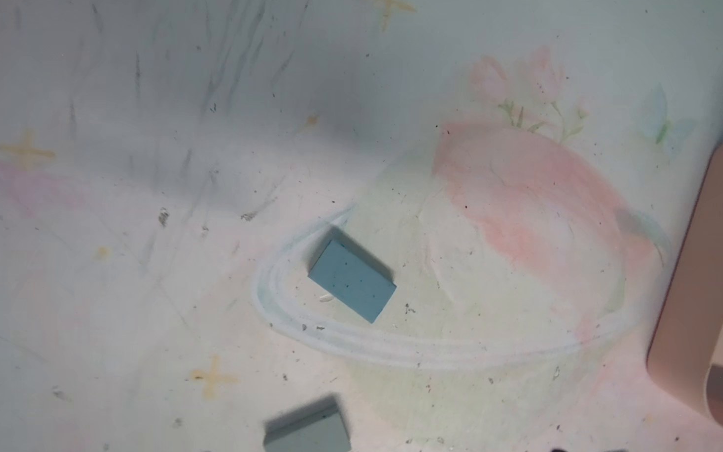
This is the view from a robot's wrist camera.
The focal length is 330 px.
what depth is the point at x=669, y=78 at 21.9 centimeters
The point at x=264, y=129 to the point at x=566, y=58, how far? 18.7 centimeters
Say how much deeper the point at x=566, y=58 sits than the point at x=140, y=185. 3.2 centimeters
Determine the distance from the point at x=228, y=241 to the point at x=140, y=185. 4.8 centimeters
